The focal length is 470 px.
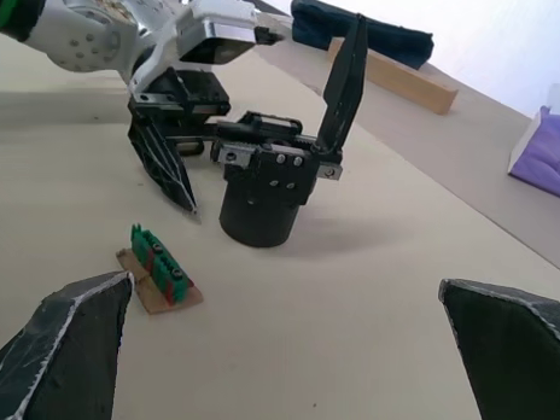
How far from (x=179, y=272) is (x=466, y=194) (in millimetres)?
306

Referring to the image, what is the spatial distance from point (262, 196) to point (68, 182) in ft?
0.402

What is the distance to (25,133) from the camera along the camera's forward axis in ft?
1.061

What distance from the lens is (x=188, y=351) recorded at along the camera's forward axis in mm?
209

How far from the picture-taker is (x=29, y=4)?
0.300m

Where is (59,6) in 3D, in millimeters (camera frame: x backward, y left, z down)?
(-309, 143, -132)

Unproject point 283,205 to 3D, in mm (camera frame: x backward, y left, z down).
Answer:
(-274, -2, -2)

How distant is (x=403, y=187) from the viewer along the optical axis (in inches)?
16.43

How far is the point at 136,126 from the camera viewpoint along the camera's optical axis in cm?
30.5

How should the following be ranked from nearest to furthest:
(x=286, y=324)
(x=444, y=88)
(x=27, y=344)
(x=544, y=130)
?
(x=27, y=344) < (x=286, y=324) < (x=544, y=130) < (x=444, y=88)

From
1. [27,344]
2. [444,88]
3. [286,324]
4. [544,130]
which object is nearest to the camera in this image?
[27,344]

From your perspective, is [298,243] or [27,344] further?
[298,243]

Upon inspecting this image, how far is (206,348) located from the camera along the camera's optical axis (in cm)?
21.3

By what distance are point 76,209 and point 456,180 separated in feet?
1.134

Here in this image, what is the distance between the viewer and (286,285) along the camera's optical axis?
26.6cm

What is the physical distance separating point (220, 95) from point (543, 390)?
0.280 meters

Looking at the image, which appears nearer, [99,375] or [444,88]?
[99,375]

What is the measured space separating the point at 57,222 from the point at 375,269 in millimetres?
191

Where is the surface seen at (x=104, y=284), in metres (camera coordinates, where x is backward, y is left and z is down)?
(-0.088, 0.033, 0.014)

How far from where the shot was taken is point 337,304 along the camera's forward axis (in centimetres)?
26.5

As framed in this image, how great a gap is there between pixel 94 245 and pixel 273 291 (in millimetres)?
99

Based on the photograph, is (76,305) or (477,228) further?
(477,228)

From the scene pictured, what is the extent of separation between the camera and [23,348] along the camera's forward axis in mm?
63
